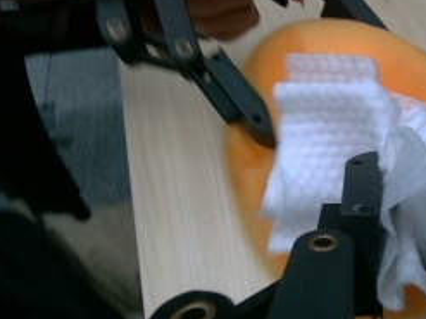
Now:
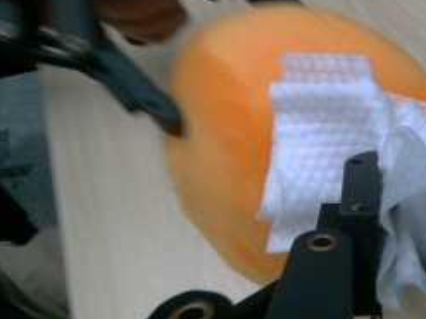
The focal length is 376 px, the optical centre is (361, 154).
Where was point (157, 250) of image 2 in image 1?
[220, 246]
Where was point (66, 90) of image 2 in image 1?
[140, 83]
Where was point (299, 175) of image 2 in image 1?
moved
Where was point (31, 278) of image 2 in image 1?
[92, 253]
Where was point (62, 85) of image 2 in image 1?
[137, 78]
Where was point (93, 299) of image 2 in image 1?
[161, 284]
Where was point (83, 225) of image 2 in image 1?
[153, 213]
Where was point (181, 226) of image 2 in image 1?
[243, 226]
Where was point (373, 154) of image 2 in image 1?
moved
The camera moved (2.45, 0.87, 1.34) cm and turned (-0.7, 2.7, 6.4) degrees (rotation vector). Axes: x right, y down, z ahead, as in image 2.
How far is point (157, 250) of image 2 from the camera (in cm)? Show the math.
Match in image 1: (220, 246)
Lens distortion: small
Without the rotation = (220, 246) rotated by (0.7, -2.7, -6.4) degrees = (211, 259)
Shift in x = 211 - 157 = 54 px
Pixels from centre = 211 - 361 = -150 px
Depth = (focal length * move right - pixels from centre * move ahead) / shift = (376 * 2.45 - (-150) * 1.34) / 54 = (921.2 - (-201)) / 54 = 1122.2 / 54 = 20.8 cm
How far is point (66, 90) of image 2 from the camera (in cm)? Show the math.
Match in image 1: (140, 83)
Lens distortion: small
Without the rotation = (140, 83) rotated by (0.7, -2.7, -6.4) degrees = (108, 103)
Shift in x = 108 - 66 = 42 px
Pixels from centre = 108 - 361 = -253 px
Depth = (focal length * move right - pixels from centre * move ahead) / shift = (376 * 2.45 - (-253) * 1.34) / 42 = (921.2 - (-339.02)) / 42 = 1260.22 / 42 = 30.0 cm
